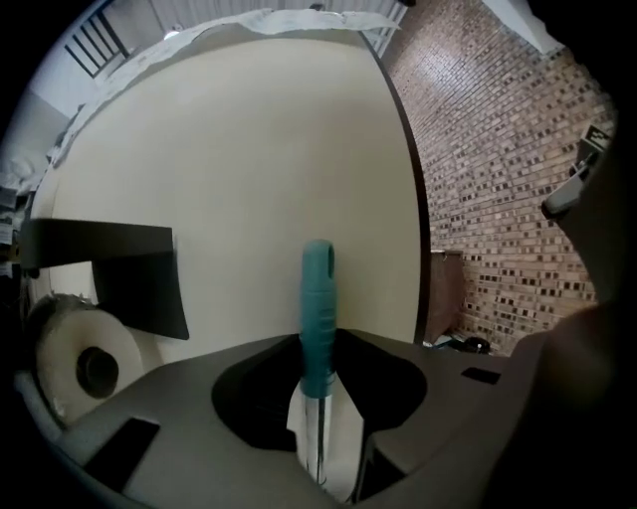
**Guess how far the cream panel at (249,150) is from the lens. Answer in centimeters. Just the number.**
9.9

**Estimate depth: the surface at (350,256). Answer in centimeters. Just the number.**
11.1

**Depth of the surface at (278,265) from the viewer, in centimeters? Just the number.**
10.3

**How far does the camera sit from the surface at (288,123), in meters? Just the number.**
0.104

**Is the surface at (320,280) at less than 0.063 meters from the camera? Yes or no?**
no

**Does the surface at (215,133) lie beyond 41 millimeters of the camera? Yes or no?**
yes

